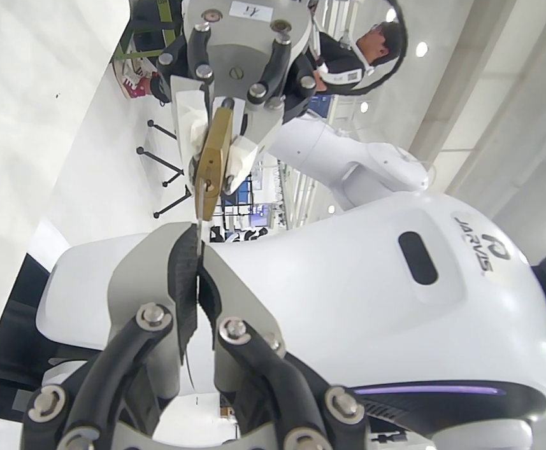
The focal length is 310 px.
1. What distance is pixel (194, 37) from the camera at in centimetres?
15.8
2. What distance is pixel (443, 127) from the camera at in centimetres?
480.1
3. What distance is pixel (134, 372) from the camera at in centimetres?
6.8
4. What distance is pixel (464, 422) from the camera at in centimetres?
33.3
5. What distance is pixel (124, 202) from the camera at in centimetres?
198.2
